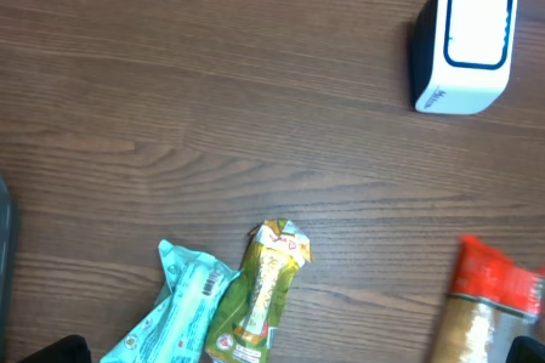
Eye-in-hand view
gripper advance to level with the pale green wipes packet near (x=157, y=356) (inches):
7.0
fingertips to the long packet near (x=245, y=322) along approach axis (inches):
7.9
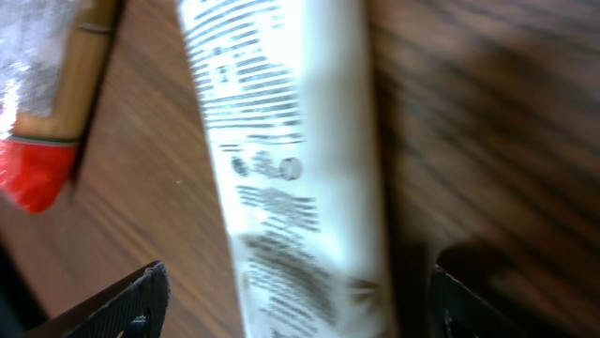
gripper advance to level with the long packet near (x=277, y=53) (inches):
0.6
